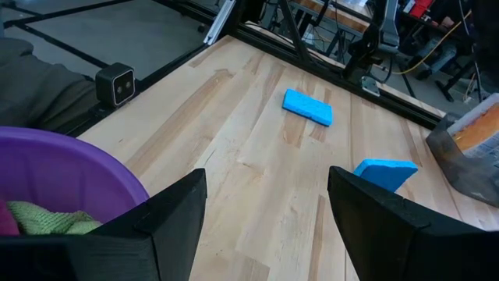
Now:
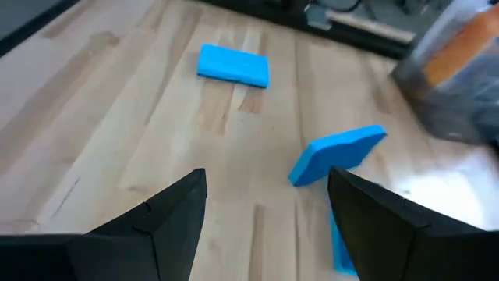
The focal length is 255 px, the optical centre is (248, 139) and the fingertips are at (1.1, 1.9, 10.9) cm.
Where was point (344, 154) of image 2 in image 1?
[386, 176]
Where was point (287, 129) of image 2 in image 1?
[342, 156]
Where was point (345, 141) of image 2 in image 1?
[388, 165]
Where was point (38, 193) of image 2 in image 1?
[195, 151]
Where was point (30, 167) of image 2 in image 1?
[190, 136]
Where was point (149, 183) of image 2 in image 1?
[254, 164]
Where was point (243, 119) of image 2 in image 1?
[312, 142]
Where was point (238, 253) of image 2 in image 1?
[308, 218]
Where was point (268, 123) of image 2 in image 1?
[329, 149]
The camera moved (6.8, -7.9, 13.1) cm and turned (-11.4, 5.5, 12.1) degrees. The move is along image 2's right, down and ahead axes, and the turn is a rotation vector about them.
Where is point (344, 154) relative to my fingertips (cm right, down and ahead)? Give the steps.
Match in image 1: (386, 176)
Lens distortion: small
With the camera's turn undone = (386, 176) rotated by (11.4, -5.5, -12.1) degrees = (355, 99)
Shift in y = 99 − 154 = -55 px
Pixels from centre = 99 − 139 = -40 px
Depth = (focal length × move down − pixels from centre × move ahead) ÷ shift = (255 × (-7.9) − (-40) × 13.1) ÷ (-55) = (-2014.5 − (-524)) ÷ (-55) = -1490.5 ÷ (-55) = 27.1 cm
Right of the camera = (x − centre x) × depth ÷ focal length = (344 − 248) × 27.1 ÷ 255 = 10.2 cm
Down from the camera = (y − centre y) × depth ÷ focal length = (154 − 139) × 27.1 ÷ 255 = 1.6 cm
Offset = (right, down, depth) − fingertips = (10.2, 1.6, 27.1) − (1.1, 1.9, 10.9) = (9.1, -0.3, 16.2) cm
Between the fingers? no
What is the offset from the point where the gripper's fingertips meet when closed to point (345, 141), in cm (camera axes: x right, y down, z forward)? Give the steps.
Match in image 1: (388, 165)
Lens distortion: small
With the camera's turn undone = (388, 165) rotated by (11.4, -5.5, -12.1) degrees = (356, 88)
Shift in y = 88 − 141 = -53 px
Pixels from centre = 88 − 139 = -51 px
Depth = (focal length × move down − pixels from centre × move ahead) ÷ shift = (255 × (-7.9) − (-51) × 13.1) ÷ (-53) = (-2014.5 − (-668.1)) ÷ (-53) = -1346.4 ÷ (-53) = 25.4 cm
Right of the camera = (x − centre x) × depth ÷ focal length = (345 − 248) × 25.4 ÷ 255 = 9.7 cm
Down from the camera = (y − centre y) × depth ÷ focal length = (141 − 139) × 25.4 ÷ 255 = 0.2 cm
Offset = (right, down, depth) − fingertips = (9.7, 0.2, 25.4) − (1.1, 1.9, 10.9) = (8.6, -1.7, 14.5) cm
Between the fingers? no
